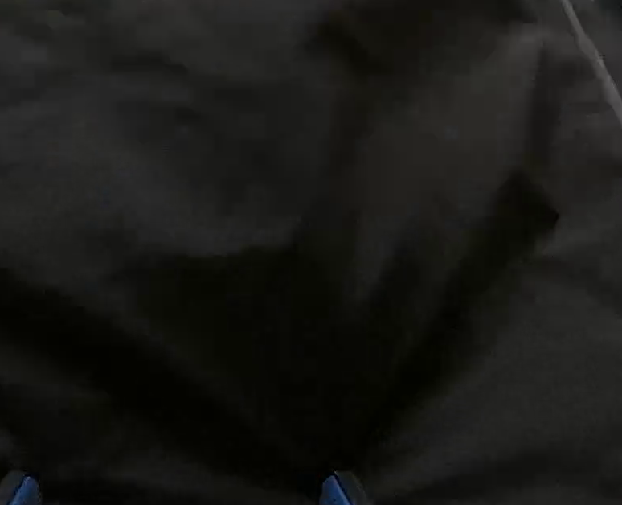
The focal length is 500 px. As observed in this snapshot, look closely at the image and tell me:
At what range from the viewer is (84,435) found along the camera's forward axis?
4.27 inches

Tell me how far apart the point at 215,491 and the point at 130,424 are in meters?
0.03

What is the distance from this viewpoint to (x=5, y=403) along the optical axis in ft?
0.34

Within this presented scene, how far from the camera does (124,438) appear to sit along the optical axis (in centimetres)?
11.2

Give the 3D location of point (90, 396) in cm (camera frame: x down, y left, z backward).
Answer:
(3.5, 5.5, -11.2)

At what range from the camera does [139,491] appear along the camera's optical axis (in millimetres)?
110

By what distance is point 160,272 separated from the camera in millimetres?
118

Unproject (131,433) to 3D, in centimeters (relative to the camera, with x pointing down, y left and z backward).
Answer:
(4.5, 4.5, -11.3)

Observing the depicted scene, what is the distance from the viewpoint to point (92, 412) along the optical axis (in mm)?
111

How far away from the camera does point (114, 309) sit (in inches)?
4.46

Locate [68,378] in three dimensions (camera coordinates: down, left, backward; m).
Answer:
(0.031, 0.060, -0.111)

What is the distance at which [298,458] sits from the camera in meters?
0.12

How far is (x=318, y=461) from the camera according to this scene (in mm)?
127
